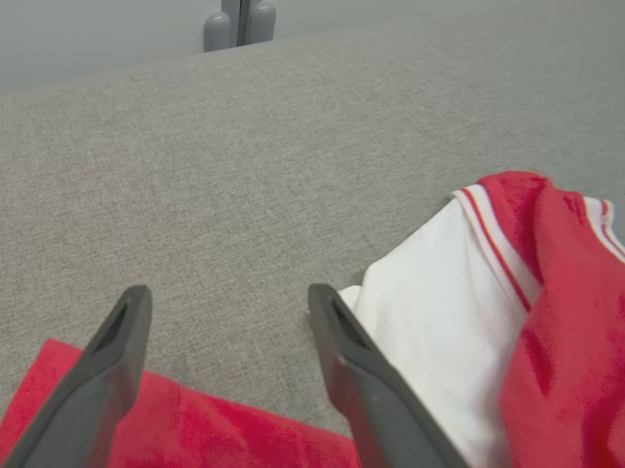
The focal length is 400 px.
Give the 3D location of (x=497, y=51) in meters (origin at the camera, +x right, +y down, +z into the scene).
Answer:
(0.150, -0.150, 0.357)

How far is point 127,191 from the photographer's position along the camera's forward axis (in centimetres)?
20.0

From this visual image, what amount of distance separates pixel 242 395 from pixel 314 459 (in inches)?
1.41

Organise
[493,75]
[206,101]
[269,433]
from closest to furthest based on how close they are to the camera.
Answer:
1. [269,433]
2. [206,101]
3. [493,75]

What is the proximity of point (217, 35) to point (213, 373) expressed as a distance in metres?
0.519

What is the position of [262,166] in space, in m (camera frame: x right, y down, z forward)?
(-0.028, -0.038, 0.226)

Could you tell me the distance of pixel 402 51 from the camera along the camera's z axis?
0.334m

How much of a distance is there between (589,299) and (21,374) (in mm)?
240

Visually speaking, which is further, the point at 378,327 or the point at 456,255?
the point at 456,255

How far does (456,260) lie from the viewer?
0.203 metres

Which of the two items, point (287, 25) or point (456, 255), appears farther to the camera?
point (287, 25)

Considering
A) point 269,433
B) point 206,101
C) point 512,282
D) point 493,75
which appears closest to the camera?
point 269,433

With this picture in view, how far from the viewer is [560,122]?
0.988ft

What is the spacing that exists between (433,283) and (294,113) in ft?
0.448

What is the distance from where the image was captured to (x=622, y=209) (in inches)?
10.25

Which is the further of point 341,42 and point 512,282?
point 341,42

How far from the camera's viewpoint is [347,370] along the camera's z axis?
0.079 m

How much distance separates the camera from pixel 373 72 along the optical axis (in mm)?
305

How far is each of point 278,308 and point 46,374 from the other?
99mm

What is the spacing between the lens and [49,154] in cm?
20.9

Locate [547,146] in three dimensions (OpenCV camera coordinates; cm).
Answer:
(14.8, -5.6, 28.1)

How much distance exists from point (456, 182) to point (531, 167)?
5.6 centimetres

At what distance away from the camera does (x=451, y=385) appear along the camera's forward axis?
17.1 centimetres
